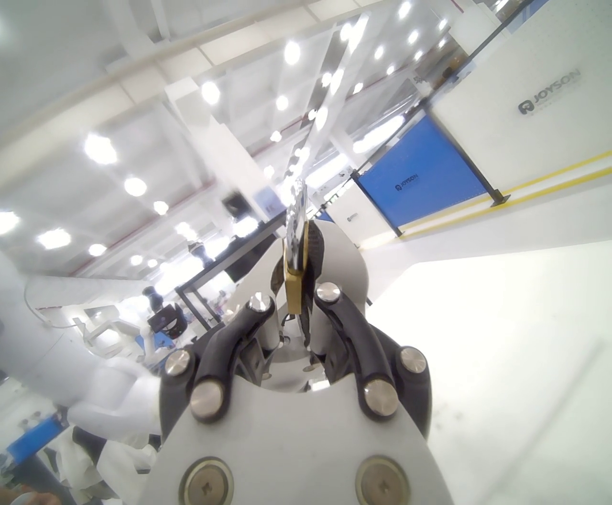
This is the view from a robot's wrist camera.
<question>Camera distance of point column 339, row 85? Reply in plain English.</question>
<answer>The depth is 408 cm.</answer>
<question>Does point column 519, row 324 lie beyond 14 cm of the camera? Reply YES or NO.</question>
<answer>YES</answer>
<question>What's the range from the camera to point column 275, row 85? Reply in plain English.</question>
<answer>It's roughly 360 cm from the lens.</answer>
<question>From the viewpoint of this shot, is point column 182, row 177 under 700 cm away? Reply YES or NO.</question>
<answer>YES</answer>
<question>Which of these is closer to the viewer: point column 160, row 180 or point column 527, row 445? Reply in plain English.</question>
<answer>point column 527, row 445</answer>
